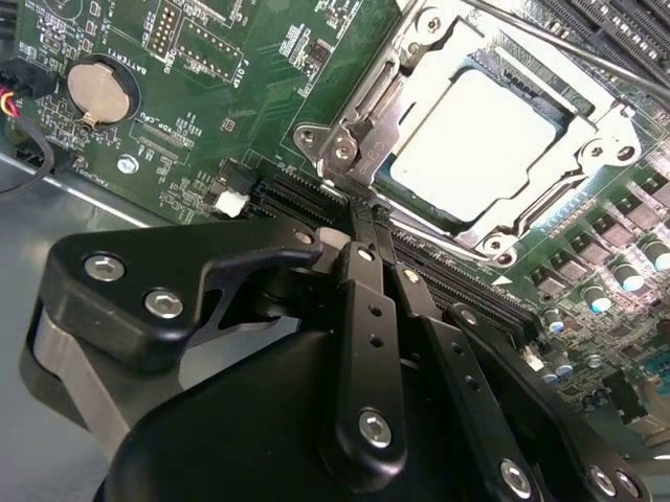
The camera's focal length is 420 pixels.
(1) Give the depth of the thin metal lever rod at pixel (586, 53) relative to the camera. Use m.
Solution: 0.123 meters
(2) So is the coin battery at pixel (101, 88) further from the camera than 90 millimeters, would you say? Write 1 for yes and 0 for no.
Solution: 1
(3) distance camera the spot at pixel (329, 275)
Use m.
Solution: 0.113 meters
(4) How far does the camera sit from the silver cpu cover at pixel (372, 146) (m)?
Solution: 0.138 meters
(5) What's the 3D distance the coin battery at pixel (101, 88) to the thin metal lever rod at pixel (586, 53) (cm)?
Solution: 15.2 centimeters
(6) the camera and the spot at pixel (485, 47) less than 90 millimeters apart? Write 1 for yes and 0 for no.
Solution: 0
